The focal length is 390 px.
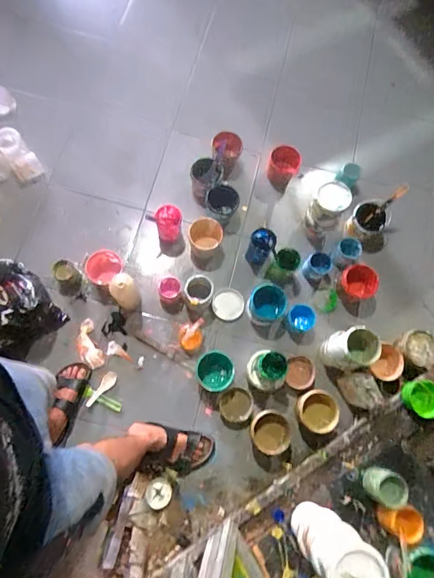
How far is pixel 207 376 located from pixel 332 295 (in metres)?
0.563

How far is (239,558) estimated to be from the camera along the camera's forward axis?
1166 millimetres

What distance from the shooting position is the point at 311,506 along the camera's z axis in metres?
1.159

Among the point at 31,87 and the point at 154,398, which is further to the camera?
the point at 31,87

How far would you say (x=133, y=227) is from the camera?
5.005 ft

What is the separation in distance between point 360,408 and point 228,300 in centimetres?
57.9

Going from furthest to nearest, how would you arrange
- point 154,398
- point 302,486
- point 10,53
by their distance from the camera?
point 10,53 → point 154,398 → point 302,486

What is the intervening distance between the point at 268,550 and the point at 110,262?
40.60 inches

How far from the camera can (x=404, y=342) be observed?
1401 millimetres

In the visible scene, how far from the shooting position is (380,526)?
1129 mm

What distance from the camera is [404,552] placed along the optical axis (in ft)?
3.537

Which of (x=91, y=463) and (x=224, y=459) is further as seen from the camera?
(x=224, y=459)

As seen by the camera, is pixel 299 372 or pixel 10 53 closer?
pixel 299 372

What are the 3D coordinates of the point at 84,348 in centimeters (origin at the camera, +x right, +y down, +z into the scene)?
(-46.3, 20.6, 136.7)

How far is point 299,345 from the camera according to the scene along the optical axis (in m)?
1.425

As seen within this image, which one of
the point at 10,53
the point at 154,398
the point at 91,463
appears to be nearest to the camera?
the point at 91,463

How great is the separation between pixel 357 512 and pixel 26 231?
4.764 feet

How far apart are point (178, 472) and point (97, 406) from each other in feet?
1.135

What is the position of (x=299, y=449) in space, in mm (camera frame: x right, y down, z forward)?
(269, 523, 1309)

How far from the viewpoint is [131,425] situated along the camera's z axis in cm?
131.7

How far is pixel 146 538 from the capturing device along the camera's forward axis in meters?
1.262

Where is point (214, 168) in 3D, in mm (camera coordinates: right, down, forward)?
(-9, -468, 1482)

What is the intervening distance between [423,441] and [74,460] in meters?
1.057
